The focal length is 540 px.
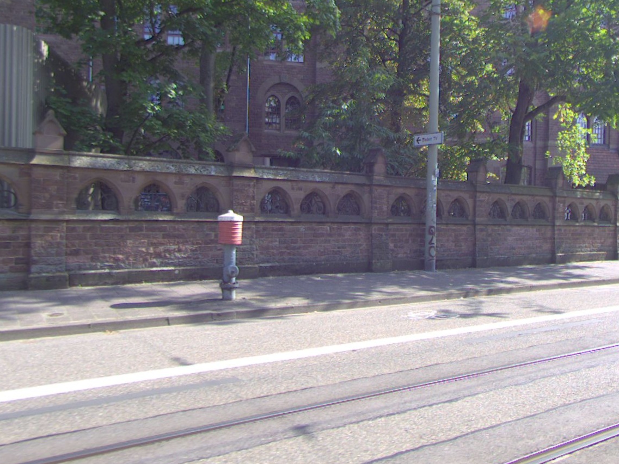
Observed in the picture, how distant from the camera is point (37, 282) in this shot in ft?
29.2

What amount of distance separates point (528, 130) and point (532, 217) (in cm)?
2070

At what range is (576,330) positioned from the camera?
6.95m

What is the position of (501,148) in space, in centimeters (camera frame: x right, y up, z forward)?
(641, 268, 1760)

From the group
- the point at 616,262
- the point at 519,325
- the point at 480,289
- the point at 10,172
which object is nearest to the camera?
the point at 519,325

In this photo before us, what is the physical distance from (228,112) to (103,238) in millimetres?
21160

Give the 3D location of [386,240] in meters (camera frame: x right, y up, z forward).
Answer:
(1.86, -0.20, 12.93)

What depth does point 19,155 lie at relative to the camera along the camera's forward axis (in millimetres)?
8815

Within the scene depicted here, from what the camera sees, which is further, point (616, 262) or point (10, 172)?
point (616, 262)

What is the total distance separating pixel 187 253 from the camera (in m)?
10.4

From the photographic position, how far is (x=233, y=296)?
8.70 metres

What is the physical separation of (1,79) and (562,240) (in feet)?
50.9

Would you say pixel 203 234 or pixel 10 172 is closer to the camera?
pixel 10 172

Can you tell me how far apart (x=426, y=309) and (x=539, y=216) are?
9.35m

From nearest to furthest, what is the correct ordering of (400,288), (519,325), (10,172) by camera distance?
(519,325) < (10,172) < (400,288)

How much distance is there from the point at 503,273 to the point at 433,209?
2.33 m

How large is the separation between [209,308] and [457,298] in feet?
14.7

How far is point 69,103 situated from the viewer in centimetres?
1109

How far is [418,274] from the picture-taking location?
12123 millimetres

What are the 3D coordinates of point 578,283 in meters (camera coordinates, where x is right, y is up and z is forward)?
(6.42, -1.17, 12.57)

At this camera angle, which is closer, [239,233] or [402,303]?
[402,303]

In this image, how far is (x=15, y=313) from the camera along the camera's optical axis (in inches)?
279

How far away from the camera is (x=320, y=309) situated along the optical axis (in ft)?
28.2
